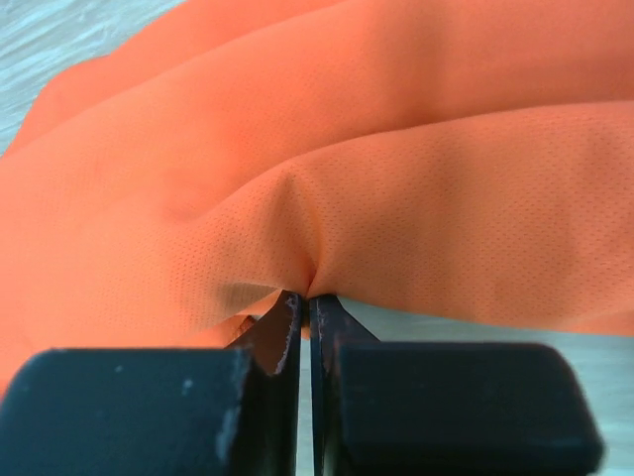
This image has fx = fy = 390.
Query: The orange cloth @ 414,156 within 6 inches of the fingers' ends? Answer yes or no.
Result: yes
